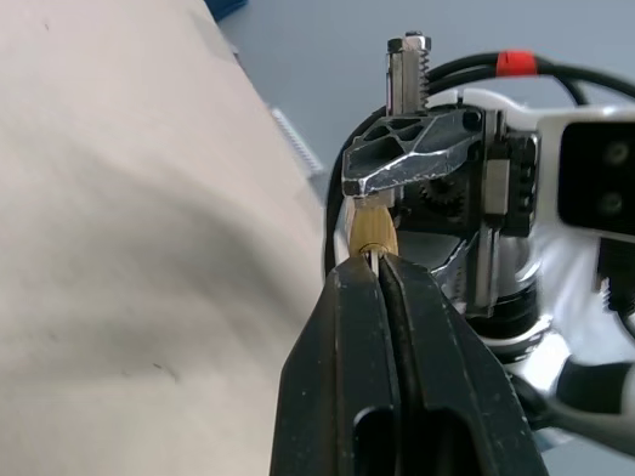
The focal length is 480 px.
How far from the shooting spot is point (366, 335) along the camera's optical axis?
0.07 meters

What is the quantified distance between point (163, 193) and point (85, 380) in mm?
129

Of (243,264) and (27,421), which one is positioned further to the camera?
(243,264)

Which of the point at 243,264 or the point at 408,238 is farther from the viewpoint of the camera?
the point at 243,264

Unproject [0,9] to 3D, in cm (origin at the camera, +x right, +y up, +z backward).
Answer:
(-14.1, 10.2, -21.6)

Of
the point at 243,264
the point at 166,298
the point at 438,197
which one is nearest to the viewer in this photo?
the point at 438,197

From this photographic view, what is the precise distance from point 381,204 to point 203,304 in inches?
5.98

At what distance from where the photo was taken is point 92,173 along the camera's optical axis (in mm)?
214

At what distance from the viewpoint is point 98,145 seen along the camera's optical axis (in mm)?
230

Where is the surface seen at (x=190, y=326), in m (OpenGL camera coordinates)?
(-0.058, -0.040, -0.220)

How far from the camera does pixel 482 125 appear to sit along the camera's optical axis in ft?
0.52

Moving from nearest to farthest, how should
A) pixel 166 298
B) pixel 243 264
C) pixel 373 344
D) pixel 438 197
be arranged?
pixel 373 344 → pixel 438 197 → pixel 166 298 → pixel 243 264

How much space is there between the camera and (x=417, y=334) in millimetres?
68

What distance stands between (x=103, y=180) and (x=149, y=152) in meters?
0.06

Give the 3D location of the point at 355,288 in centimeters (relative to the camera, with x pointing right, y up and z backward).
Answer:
(0.6, -0.8, -7.9)

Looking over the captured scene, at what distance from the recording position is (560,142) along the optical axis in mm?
163

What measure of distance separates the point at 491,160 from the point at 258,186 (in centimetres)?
29.1

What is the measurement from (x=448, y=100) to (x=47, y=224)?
15.7 cm

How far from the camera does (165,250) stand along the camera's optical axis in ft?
0.77

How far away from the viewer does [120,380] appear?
16.6 cm

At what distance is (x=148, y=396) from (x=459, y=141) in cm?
13.8

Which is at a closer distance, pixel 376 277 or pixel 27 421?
pixel 376 277

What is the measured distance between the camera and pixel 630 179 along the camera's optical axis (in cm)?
14.9
